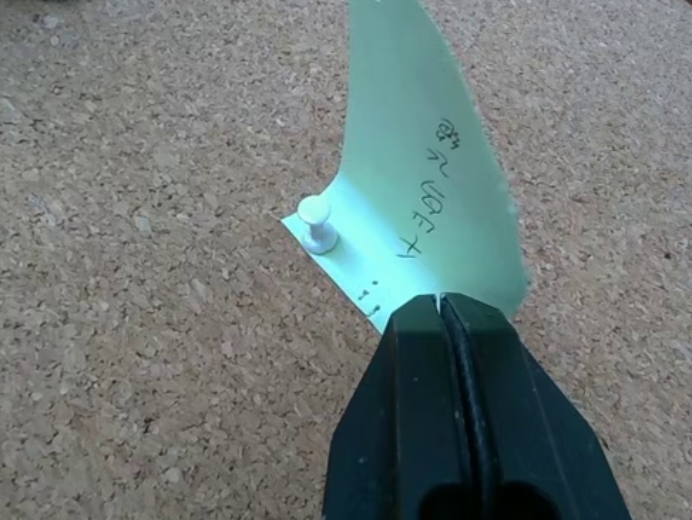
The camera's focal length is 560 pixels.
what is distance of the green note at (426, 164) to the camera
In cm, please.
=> 10.0 cm
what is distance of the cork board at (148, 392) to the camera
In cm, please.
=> 10.6 cm
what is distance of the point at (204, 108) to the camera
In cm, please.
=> 14.0 cm
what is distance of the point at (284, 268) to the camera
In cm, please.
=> 12.1 cm
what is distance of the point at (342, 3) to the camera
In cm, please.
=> 16.4 cm
